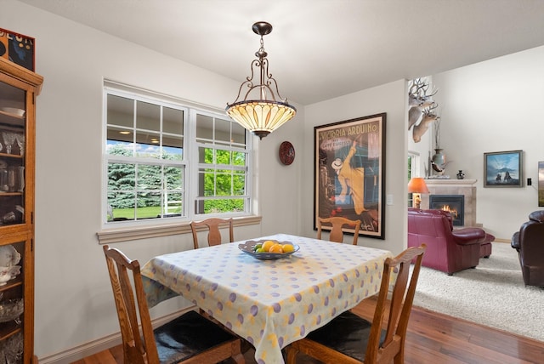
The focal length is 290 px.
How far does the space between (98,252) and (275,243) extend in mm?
1401

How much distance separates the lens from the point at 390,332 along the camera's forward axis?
1.44 meters

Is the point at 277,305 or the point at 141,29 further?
the point at 141,29

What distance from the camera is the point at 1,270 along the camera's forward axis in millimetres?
1562

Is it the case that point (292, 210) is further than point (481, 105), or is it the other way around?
point (481, 105)

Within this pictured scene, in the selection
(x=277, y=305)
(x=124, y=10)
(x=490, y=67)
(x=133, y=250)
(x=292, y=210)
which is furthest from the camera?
(x=490, y=67)

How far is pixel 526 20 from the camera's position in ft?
6.75

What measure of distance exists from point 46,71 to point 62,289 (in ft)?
5.09

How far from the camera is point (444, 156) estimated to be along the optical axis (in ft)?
25.1

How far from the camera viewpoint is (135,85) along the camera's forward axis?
2.46 meters

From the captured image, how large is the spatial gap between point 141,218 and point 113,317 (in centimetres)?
83

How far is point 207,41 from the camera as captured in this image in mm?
2395

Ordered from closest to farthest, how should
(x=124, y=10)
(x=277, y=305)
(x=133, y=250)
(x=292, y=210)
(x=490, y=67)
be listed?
1. (x=277, y=305)
2. (x=124, y=10)
3. (x=133, y=250)
4. (x=292, y=210)
5. (x=490, y=67)

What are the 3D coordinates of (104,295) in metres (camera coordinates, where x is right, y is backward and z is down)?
(-1.33, -2.26, 0.90)

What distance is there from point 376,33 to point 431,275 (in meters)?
3.39

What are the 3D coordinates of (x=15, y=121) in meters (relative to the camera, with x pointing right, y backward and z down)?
(-1.43, -1.59, -0.34)

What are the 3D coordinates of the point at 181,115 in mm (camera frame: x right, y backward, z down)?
(-930, -2936, -685)

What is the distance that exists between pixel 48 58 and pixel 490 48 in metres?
3.51

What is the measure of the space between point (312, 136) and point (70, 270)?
3.17 meters

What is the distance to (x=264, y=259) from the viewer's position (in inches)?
74.9

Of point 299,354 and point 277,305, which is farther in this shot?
point 299,354

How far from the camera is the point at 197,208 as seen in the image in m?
3.04

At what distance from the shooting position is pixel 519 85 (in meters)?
6.65
